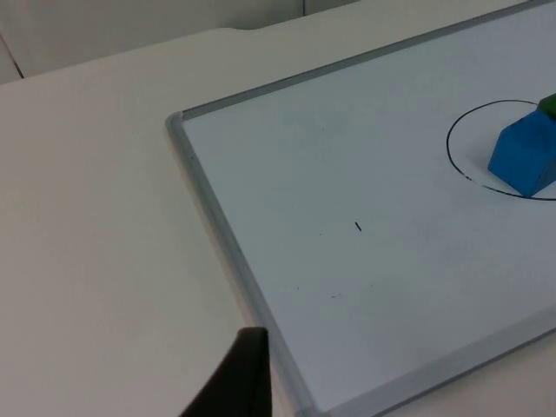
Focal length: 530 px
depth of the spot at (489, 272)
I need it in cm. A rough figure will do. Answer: 45 centimeters or so.
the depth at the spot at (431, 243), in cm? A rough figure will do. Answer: Depth: 47 centimeters.
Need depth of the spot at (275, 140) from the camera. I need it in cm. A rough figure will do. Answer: Depth: 57 centimeters.
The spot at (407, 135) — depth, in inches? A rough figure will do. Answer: The depth is 22 inches.
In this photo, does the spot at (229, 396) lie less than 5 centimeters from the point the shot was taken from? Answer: Nope
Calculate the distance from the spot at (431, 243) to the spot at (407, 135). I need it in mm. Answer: I'd say 144 millimeters.
